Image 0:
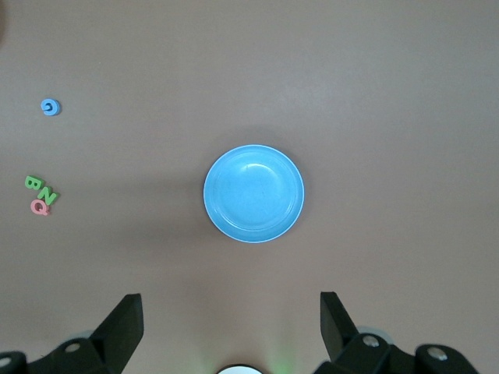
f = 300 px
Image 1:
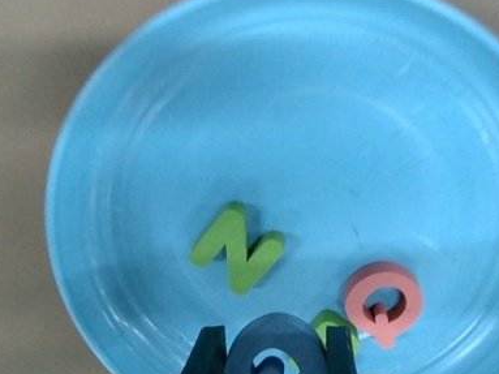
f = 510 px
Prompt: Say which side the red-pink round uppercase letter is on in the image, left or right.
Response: right

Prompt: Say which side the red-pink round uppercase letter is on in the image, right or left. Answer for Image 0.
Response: left

